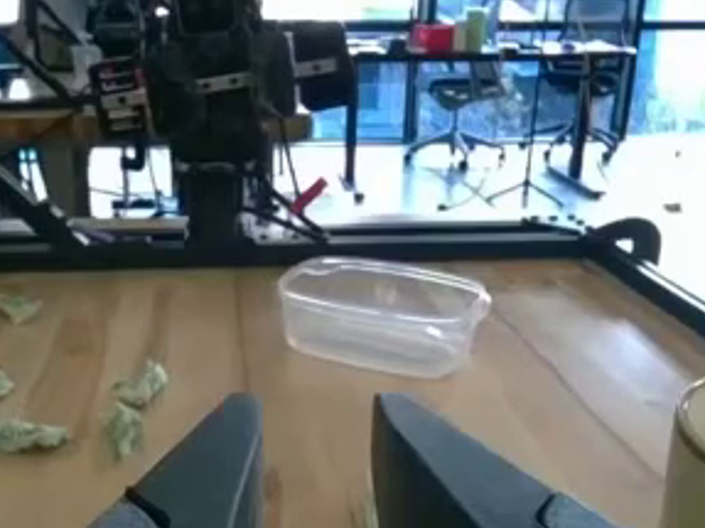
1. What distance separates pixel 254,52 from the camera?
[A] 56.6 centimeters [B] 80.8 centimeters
[A]
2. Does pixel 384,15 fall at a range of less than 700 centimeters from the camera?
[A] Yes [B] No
[A]
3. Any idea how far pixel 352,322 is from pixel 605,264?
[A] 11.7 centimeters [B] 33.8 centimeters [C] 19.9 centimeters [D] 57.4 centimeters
[B]
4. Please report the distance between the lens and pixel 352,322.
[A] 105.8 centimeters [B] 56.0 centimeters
[B]
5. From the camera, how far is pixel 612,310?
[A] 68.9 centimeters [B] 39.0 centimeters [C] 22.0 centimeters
[A]
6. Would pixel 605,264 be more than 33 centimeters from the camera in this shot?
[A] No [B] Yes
[B]
